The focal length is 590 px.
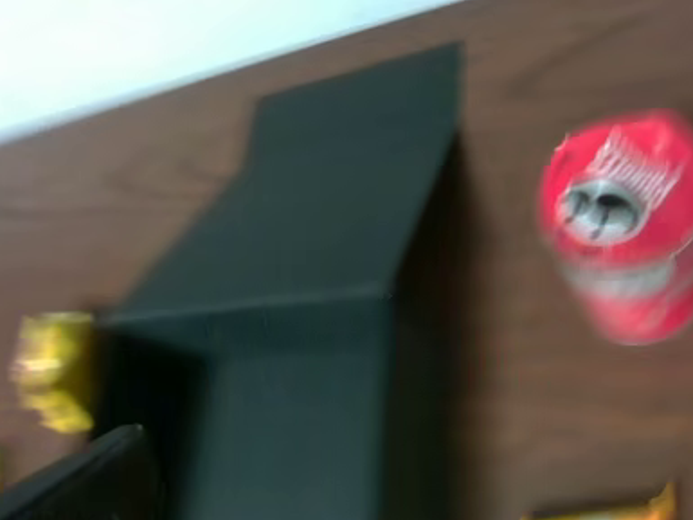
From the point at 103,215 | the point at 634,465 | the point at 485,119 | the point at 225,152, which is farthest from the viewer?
the point at 103,215

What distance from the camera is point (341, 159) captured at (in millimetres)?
423

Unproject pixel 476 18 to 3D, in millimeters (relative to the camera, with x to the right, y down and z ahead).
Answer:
(100, -186, 438)

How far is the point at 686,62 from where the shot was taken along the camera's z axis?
335 mm

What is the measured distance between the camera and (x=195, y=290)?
0.347 m

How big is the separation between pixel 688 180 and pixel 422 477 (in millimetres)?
189

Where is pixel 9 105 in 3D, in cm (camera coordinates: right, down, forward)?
(-36.5, -17.1, 69.6)

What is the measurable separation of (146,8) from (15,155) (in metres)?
0.259

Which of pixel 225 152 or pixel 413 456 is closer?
pixel 413 456

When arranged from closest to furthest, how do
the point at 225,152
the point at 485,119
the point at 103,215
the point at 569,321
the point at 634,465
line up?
the point at 634,465 → the point at 569,321 → the point at 485,119 → the point at 225,152 → the point at 103,215

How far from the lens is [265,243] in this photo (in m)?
0.361

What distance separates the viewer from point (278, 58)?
1.768 ft

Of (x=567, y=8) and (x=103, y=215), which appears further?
(x=103, y=215)

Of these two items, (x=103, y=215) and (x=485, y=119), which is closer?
(x=485, y=119)

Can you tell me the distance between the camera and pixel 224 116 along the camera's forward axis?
0.539 metres

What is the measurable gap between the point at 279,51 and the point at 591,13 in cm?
28.4

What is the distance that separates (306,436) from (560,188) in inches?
8.66

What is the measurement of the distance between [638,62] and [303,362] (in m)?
0.291

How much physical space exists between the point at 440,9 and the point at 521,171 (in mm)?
179

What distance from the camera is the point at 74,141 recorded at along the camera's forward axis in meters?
0.644

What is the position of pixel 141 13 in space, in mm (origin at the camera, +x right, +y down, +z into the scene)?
(-180, -220, 548)

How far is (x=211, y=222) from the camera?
0.418 metres

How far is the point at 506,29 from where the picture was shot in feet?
1.370
